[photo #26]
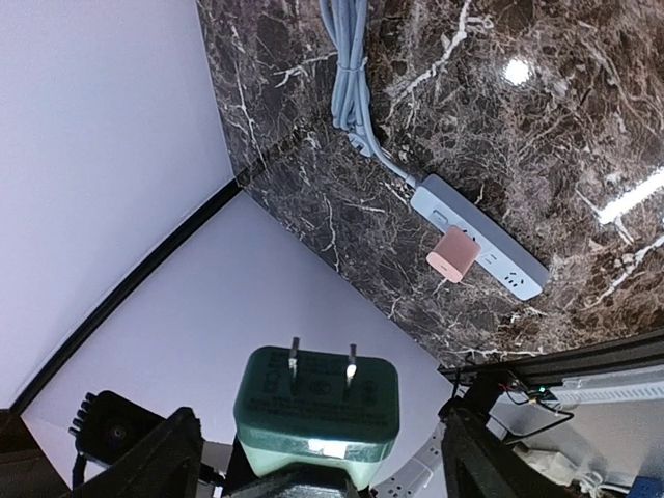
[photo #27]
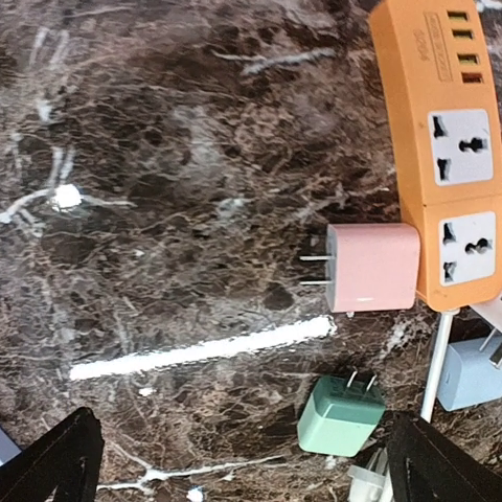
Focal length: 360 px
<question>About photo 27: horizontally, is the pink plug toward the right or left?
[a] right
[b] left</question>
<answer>[a]</answer>
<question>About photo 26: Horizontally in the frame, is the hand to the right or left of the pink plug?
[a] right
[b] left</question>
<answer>[b]</answer>
